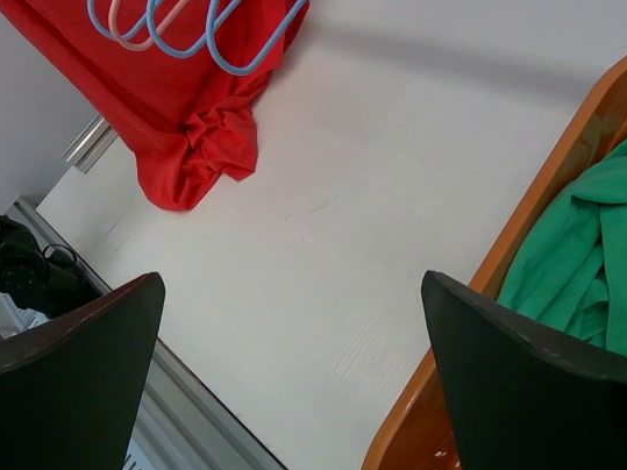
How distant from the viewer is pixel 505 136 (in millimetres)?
476

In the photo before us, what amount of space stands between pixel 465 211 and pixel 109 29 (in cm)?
41.1

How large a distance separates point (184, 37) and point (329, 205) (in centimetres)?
26.9

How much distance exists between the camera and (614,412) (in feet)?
0.203

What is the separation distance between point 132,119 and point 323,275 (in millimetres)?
296

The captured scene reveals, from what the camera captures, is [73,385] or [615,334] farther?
[615,334]

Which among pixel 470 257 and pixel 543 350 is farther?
pixel 470 257

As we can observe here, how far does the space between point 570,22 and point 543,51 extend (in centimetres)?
4.6

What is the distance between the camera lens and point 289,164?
57.8cm

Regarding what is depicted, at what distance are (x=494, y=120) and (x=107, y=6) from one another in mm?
424

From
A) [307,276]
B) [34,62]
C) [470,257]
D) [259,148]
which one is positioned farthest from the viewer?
[34,62]

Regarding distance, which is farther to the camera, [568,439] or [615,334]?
[615,334]

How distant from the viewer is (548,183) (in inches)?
10.26

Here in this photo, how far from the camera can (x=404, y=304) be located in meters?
0.437

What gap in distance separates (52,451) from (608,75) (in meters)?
0.327

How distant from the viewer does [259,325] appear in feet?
1.603

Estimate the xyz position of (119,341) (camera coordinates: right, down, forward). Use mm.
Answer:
(-49, 27, 112)

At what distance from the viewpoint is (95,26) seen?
0.436 meters

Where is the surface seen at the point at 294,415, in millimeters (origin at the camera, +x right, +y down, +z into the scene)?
(-18, 171, 430)

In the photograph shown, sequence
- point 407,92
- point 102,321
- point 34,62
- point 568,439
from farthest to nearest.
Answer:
point 34,62
point 407,92
point 102,321
point 568,439

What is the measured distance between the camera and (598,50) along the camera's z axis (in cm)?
47.8

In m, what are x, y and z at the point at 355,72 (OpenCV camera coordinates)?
(0.056, -0.217, 0.606)

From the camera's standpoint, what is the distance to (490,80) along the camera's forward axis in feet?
1.690
